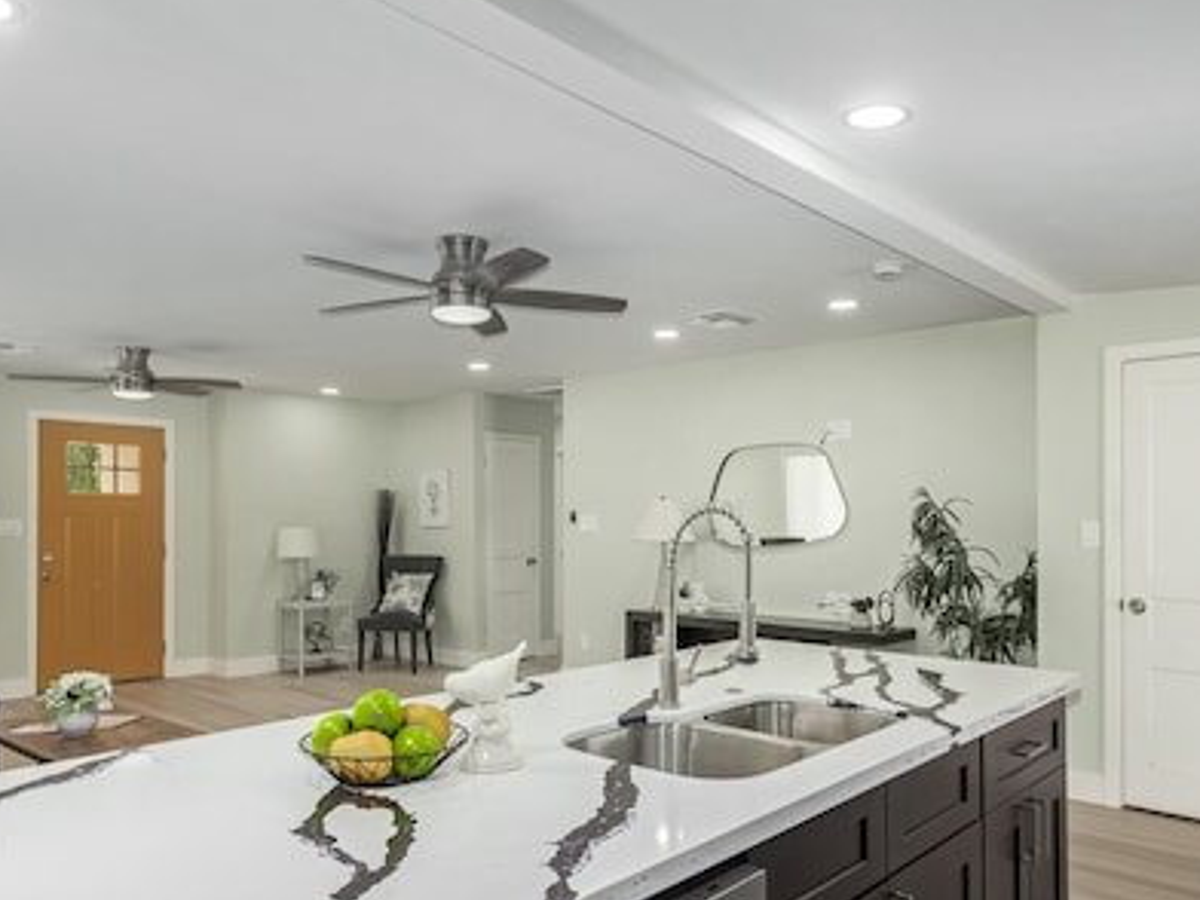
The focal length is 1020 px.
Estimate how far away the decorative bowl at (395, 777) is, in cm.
156.2
